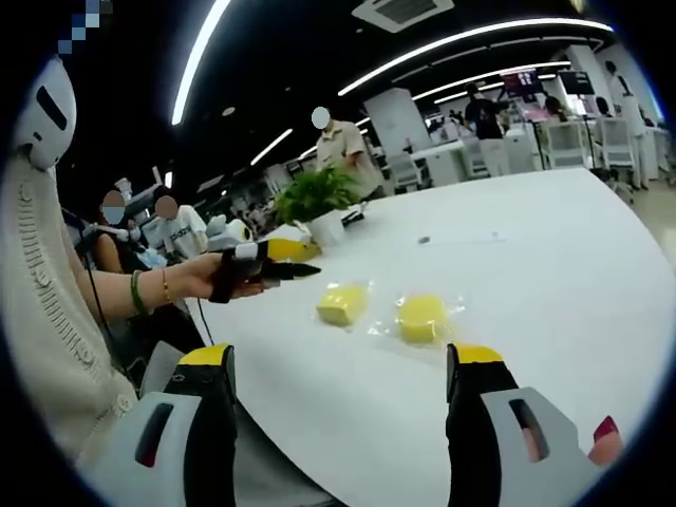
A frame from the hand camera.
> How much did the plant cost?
Can't tell from a photo.
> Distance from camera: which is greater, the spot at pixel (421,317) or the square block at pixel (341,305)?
the square block
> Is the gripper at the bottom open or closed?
It's open, with its two jaws wide apart.
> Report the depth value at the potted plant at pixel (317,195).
about 85.8 centimeters
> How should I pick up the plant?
Grip it by its white pot rather than the leaves, and keep it upright.
